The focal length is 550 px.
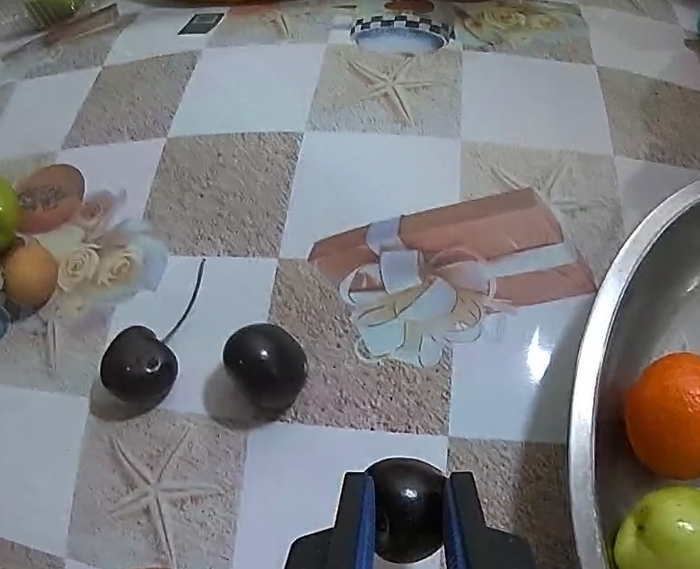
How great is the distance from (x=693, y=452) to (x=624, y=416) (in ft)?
0.08

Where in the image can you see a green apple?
[685,548]

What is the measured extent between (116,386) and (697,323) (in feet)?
0.69

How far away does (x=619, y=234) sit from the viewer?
196 millimetres

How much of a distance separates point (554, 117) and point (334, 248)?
0.12 metres

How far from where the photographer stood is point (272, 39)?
0.876 ft

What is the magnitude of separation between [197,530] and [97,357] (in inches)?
3.13

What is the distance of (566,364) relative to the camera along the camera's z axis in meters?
0.18

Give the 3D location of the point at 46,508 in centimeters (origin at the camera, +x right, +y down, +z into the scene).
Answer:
(-11.7, 8.0, 17.3)

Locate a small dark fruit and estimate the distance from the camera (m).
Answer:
(409, 508), 0.118 m

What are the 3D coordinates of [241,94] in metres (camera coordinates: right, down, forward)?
(-0.052, -0.091, 0.249)

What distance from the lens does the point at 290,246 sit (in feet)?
0.69

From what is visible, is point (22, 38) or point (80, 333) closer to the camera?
point (80, 333)

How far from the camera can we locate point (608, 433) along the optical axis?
0.481 feet

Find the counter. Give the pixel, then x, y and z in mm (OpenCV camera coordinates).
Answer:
(243,109), at (-50, -82, 244)

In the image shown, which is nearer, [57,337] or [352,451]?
[352,451]

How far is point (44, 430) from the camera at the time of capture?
18.8 cm

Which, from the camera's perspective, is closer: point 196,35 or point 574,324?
point 574,324

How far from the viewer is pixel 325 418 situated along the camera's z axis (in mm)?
179

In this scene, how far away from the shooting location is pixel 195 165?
0.23 meters
